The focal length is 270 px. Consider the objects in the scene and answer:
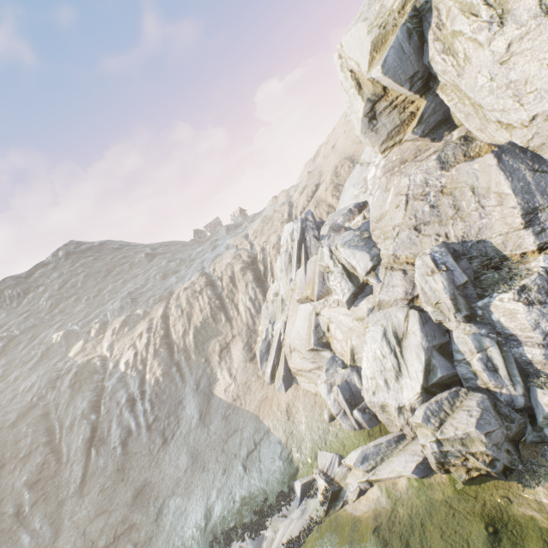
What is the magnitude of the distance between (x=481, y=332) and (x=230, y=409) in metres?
22.2

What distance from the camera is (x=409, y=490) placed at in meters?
12.5

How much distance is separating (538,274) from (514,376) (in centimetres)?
453

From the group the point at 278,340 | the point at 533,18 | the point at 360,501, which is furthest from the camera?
the point at 278,340

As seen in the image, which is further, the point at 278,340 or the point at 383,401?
the point at 278,340

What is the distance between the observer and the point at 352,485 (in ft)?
48.3

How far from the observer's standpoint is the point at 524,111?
11.8 metres

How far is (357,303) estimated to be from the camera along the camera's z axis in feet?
65.5

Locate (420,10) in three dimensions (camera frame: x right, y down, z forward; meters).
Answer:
(7.58, -13.59, 14.14)

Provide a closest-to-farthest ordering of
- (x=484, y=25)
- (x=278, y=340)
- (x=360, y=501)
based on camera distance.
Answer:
1. (x=484, y=25)
2. (x=360, y=501)
3. (x=278, y=340)

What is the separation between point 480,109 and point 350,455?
19.5 m

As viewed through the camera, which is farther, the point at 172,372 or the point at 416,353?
the point at 172,372

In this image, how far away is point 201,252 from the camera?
240 ft

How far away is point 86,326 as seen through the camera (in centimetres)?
5803

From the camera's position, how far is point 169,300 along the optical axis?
5181cm

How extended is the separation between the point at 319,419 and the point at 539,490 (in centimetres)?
1225

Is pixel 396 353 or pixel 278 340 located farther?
pixel 278 340

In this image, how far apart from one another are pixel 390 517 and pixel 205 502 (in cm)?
1472

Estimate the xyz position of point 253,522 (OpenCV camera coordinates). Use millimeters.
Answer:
(-1238, 15305, 16859)

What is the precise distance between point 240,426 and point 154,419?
37.2 feet

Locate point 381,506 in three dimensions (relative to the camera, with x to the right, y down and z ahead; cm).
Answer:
(499, 1080, 1273)

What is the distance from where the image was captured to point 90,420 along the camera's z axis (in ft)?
108

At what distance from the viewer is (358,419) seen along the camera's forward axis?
17531 millimetres
